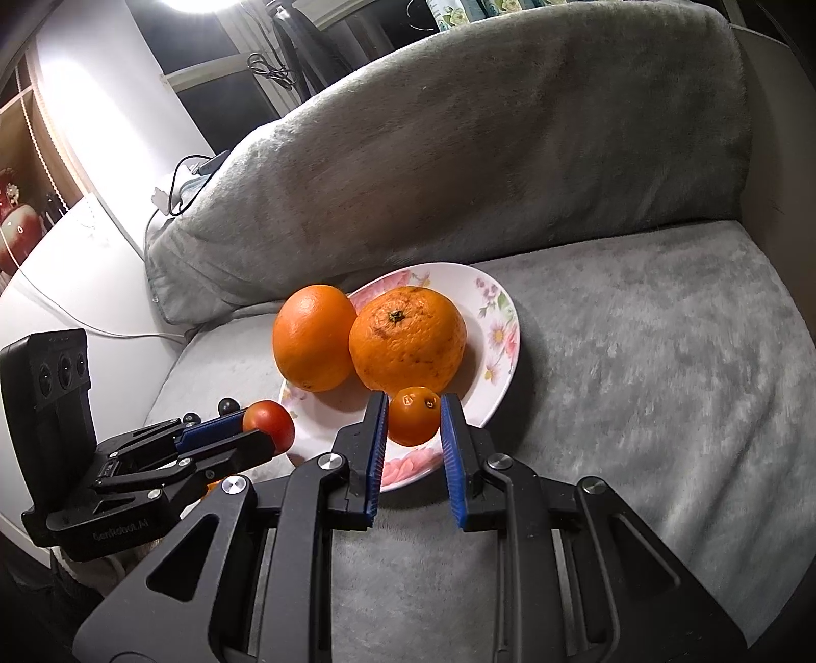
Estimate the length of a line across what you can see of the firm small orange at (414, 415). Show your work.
Actual size: about 2.6 cm
Edge pixels: (414, 386), (414, 446)
Apparent size = 446 - 386 = 60 px
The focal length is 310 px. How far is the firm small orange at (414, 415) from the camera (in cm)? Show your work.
Depth = focal length * actual size / apparent size = 310 * 2.6 / 60 = 13.4 cm
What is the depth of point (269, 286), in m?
0.376
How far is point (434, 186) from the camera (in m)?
0.234
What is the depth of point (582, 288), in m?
0.201
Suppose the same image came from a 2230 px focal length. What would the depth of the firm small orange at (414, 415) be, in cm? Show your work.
Depth = focal length * actual size / apparent size = 2230 * 2.6 / 60 = 96.6 cm
